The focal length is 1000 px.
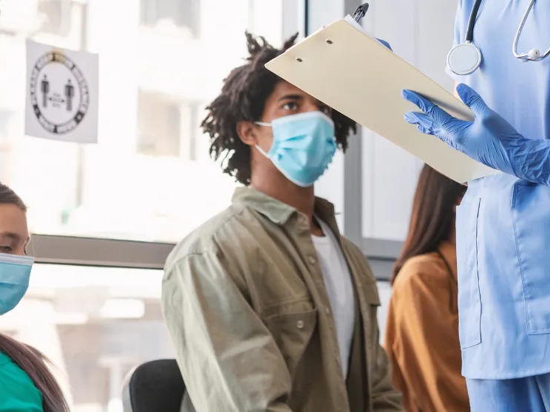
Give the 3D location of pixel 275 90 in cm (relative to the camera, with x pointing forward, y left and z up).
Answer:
(223, 0, 26)

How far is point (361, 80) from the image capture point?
119cm

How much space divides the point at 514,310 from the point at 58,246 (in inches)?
59.7

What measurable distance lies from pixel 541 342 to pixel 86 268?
1.68 meters

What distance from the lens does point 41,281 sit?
243 cm

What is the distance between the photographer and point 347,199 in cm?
334

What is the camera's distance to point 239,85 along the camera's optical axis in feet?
7.43

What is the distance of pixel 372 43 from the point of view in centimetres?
111

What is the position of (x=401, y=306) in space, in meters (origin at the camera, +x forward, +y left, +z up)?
(2.43, -0.31, -0.25)

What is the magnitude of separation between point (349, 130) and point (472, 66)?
131 cm

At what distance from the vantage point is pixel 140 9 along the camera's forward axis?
2.74 meters

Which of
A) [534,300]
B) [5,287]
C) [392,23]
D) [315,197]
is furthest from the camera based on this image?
[392,23]

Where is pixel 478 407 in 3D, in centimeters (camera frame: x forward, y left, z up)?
(115, -24, -23)

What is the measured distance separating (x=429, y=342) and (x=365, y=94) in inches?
48.6

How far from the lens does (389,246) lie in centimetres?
355

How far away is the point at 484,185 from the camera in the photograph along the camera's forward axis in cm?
120

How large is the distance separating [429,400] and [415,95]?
138 centimetres

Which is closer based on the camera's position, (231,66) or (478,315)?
(478,315)

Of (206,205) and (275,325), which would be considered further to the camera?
(206,205)

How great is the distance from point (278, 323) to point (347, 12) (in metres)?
1.58

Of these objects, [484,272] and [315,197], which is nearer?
[484,272]

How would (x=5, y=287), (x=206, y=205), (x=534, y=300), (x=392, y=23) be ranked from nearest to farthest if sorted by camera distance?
(x=534, y=300) < (x=5, y=287) < (x=206, y=205) < (x=392, y=23)

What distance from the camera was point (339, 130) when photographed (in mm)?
2431
